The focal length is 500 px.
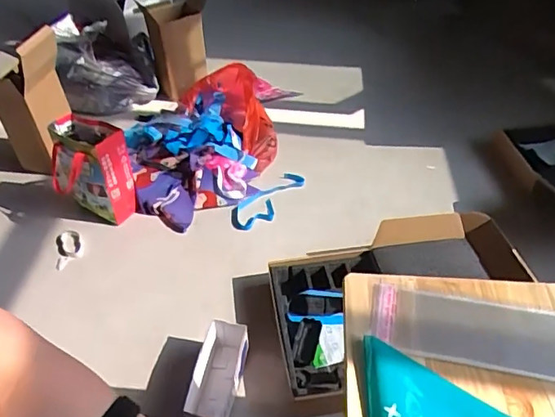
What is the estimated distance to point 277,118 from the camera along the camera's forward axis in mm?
1979

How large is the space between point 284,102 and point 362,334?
1469 mm

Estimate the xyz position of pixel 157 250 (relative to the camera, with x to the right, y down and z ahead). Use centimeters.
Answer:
(-34.0, 11.9, 141.9)

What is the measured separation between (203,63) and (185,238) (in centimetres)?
80.8

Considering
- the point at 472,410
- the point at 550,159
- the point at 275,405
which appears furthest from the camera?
the point at 550,159

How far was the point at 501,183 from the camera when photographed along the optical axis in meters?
1.707

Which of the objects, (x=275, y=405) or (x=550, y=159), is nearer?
(x=275, y=405)

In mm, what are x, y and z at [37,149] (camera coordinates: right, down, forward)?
(-757, -186, 1564)

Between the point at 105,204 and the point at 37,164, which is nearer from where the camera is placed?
the point at 105,204

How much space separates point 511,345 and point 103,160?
1059mm

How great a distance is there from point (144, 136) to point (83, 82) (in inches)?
14.05

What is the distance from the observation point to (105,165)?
1310 millimetres

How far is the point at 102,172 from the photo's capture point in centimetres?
132.3

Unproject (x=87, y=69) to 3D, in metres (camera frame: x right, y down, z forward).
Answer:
(-0.704, -0.516, 1.848)

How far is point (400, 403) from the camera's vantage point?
50.7cm

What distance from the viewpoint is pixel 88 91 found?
1823mm

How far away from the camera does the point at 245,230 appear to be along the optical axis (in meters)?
1.454

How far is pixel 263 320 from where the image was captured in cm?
126.3

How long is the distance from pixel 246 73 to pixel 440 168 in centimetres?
69.9

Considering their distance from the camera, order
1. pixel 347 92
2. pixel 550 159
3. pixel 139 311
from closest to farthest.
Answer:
pixel 139 311 < pixel 550 159 < pixel 347 92

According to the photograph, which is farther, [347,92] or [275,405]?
[347,92]

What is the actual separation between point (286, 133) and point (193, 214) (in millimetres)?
501

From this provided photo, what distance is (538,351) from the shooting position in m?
0.569
